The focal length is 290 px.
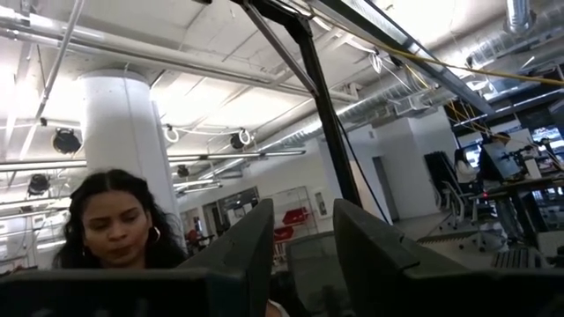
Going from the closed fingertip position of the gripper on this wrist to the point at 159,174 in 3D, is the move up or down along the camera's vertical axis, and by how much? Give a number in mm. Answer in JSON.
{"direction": "down", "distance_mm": 122}

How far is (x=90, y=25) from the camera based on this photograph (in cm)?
224.2

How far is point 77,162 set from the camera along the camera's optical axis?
3.610 meters

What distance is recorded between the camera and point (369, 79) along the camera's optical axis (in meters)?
4.630

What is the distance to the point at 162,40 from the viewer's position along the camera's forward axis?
2.670 m

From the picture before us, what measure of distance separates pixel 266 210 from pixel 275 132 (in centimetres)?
545.6

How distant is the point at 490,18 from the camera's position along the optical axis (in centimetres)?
352.1

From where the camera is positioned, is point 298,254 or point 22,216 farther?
point 22,216

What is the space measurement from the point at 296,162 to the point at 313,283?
12.681 ft

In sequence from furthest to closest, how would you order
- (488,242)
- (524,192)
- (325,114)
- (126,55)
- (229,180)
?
(229,180)
(488,242)
(524,192)
(126,55)
(325,114)

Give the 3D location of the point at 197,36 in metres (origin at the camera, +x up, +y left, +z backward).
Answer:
(1.212, 0.795, -2.773)

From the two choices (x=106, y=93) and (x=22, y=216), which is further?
(x=22, y=216)

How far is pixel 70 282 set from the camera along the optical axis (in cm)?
3.5

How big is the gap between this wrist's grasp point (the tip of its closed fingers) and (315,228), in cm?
570.3

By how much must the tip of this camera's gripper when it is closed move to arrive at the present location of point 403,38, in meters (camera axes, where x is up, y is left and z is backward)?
(0.933, -0.915, -2.009)

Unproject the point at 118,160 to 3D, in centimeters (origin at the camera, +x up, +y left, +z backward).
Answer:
(-0.1, 144.0, -254.2)

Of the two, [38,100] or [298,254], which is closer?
[298,254]

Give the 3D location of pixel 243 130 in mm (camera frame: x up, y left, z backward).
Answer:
(547, 654, -5245)

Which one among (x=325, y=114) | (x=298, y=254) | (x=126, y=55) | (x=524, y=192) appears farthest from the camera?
(x=524, y=192)

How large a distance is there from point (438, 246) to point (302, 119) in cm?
309.6

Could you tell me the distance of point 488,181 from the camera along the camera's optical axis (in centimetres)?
328.7

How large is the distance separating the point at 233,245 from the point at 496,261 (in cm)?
149.4

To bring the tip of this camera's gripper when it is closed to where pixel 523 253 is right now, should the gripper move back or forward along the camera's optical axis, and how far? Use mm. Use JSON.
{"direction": "forward", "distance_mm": 1061}

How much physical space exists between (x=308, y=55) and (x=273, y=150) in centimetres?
488.8

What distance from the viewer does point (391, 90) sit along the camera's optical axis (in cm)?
458.8

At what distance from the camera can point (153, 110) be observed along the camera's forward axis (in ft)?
9.753

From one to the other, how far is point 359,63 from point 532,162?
2.332 metres
